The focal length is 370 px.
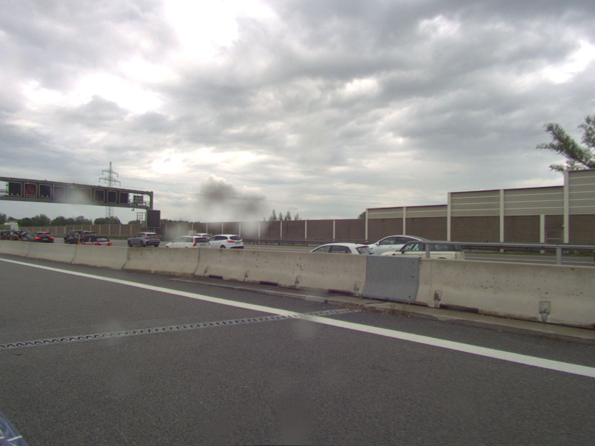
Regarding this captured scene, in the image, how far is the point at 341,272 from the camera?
7725mm

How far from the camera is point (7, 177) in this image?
46.8 metres

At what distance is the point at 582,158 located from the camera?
134ft

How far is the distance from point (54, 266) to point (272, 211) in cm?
5819

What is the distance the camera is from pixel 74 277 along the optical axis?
10.8 m

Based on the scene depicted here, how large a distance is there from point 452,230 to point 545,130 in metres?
20.5

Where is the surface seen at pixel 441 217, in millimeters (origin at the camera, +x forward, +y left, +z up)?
(32740, -12404, 490)

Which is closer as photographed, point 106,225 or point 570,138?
point 570,138

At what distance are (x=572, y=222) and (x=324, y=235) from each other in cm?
2150

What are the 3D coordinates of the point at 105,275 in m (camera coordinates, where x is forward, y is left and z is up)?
(11.06, 5.88, -1.57)

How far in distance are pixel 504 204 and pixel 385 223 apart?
10182mm

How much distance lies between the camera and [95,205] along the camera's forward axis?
55.5m

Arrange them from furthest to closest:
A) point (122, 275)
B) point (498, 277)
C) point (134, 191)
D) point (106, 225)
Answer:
1. point (106, 225)
2. point (134, 191)
3. point (122, 275)
4. point (498, 277)

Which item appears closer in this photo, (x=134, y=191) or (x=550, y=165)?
(x=550, y=165)

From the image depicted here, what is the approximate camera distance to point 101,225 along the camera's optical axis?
7735 centimetres

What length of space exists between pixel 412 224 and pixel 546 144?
2031cm

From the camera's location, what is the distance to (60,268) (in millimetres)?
13271

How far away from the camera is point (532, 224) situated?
28.4 meters

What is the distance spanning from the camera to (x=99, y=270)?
12.7 m

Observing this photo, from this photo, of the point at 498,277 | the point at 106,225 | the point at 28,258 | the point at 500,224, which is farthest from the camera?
the point at 106,225

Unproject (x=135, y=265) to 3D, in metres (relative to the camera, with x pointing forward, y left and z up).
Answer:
(12.53, 5.58, -1.43)

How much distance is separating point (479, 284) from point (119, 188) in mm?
61651
